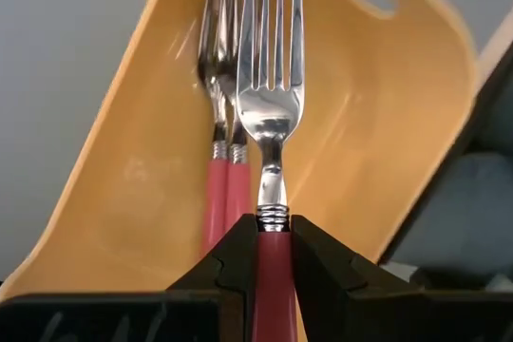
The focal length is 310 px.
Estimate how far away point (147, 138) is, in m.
0.18
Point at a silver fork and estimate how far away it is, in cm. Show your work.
Pixel: (271, 107)
Edge pixels: (239, 115), (301, 115)
Apparent size = 301 - 239 = 62 px
Actual size ≈ 2.3 cm
Depth = focal length × actual size / apparent size = 310 × 2.3 / 62 = 11.5 cm
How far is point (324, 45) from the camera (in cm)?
18.5
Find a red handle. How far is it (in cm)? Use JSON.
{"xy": [275, 323], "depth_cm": 8.5}
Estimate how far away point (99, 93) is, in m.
0.17
